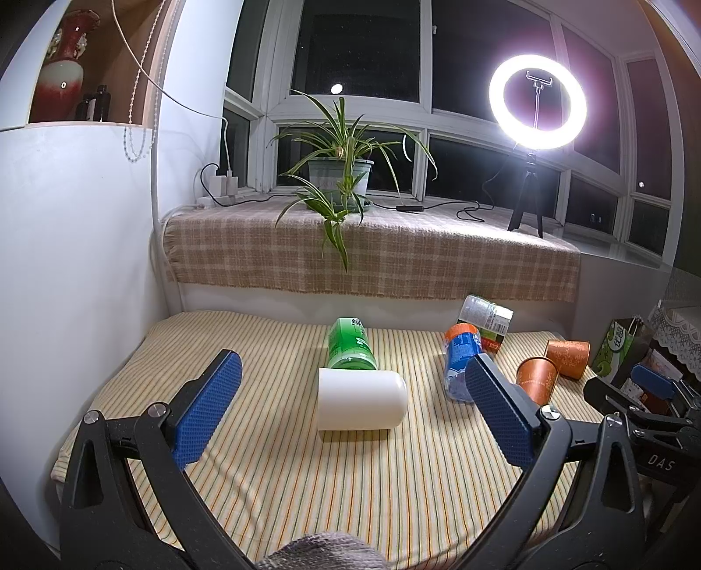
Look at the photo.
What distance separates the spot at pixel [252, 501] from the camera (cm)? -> 18.0
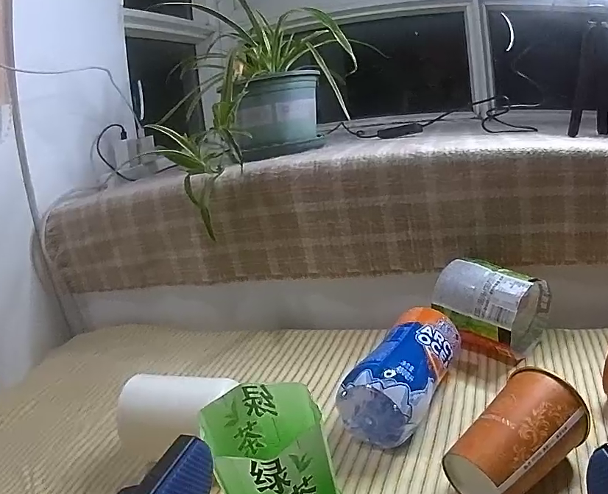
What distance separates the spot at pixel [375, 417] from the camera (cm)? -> 30.9
